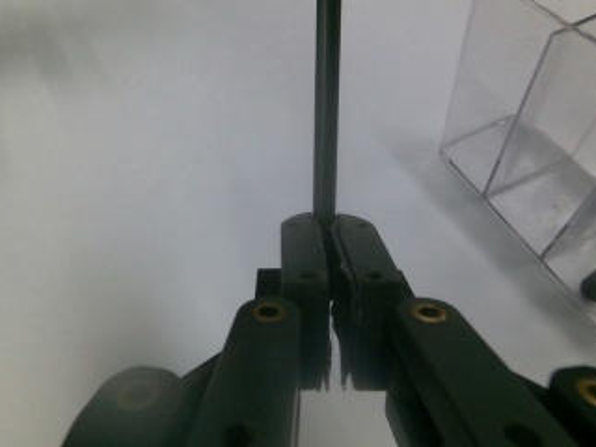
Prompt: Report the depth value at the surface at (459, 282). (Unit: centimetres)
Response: 19.2 centimetres.

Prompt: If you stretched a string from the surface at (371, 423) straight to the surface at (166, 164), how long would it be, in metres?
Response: 0.190 metres.

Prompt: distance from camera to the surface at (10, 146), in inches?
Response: 11.4 inches.

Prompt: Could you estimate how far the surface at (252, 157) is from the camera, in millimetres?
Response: 252 millimetres.

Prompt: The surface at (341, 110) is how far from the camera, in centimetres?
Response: 26.4 centimetres.

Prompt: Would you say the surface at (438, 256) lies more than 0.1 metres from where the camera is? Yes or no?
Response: Yes.

